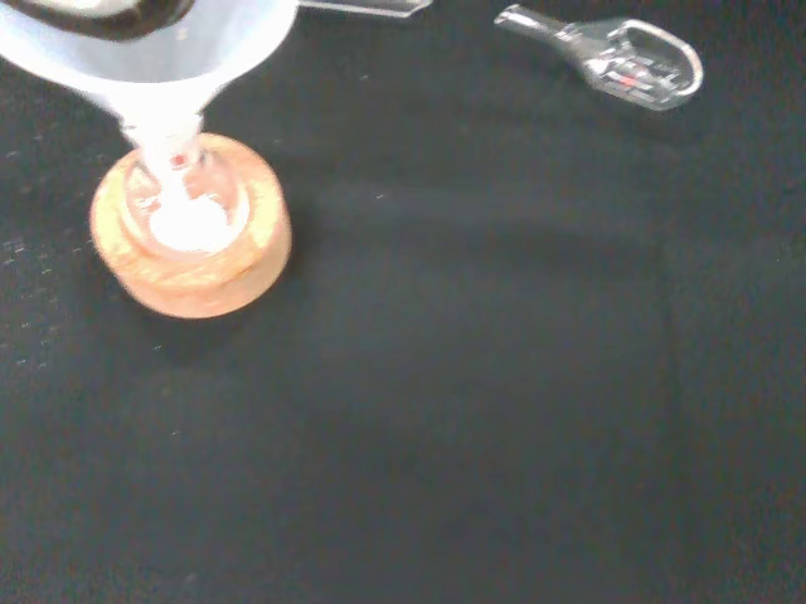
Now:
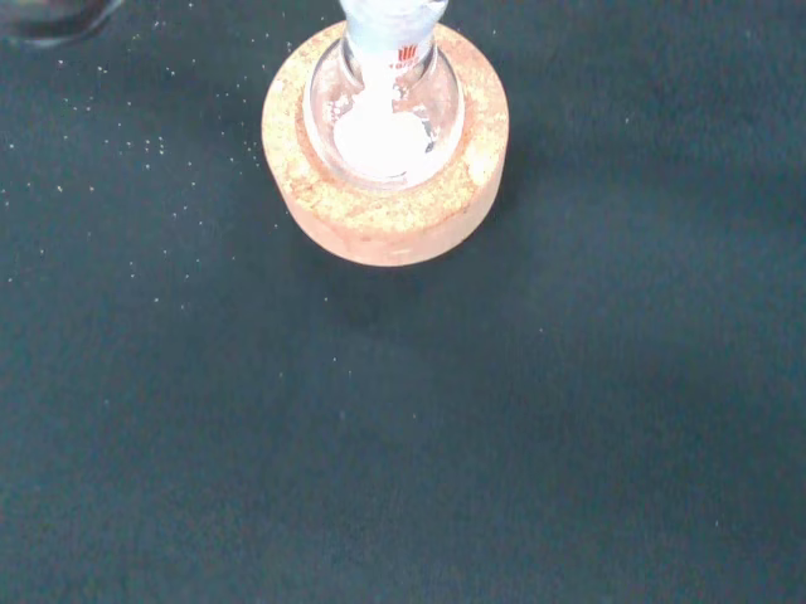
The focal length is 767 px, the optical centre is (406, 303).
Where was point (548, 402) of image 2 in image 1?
[331, 404]
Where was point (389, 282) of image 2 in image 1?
[206, 329]
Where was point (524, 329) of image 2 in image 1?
[311, 353]
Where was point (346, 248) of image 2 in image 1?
[168, 306]
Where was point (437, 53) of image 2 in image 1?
[212, 158]
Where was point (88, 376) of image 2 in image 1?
out of view
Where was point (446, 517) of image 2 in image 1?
[256, 499]
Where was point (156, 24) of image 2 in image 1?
[13, 154]
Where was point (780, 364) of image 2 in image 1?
[496, 358]
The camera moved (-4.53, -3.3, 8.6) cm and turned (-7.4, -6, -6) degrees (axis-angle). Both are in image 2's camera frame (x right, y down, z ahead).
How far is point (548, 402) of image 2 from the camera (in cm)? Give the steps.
In image 1: (331, 404)
Lens distortion: small
Corrected for the turn = (331, 404) rotated by (7.4, 6, 6) degrees = (407, 300)
Parallax in x = 407 - 548 = -141 px
Pixels from centre = 407 - 406 = 1 px
Depth = (focal length * move right - pixels from centre * move ahead) / parallax = (767 * (-4.53) - 1 * 8.6) / (-141) = (-3474.51 - 8.6) / (-141) = -3483.11 / (-141) = 24.7 cm
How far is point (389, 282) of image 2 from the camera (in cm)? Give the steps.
In image 1: (206, 329)
Lens distortion: small
Corrected for the turn = (206, 329) rotated by (7.4, 6, 6) degrees = (292, 214)
Parallax in x = 292 - 389 = -97 px
Pixels from centre = 292 - 406 = -114 px
Depth = (focal length * move right - pixels from centre * move ahead) / parallax = (767 * (-4.53) - (-114) * 8.6) / (-97) = (-3474.51 - (-980.4)) / (-97) = -2494.11 / (-97) = 25.7 cm
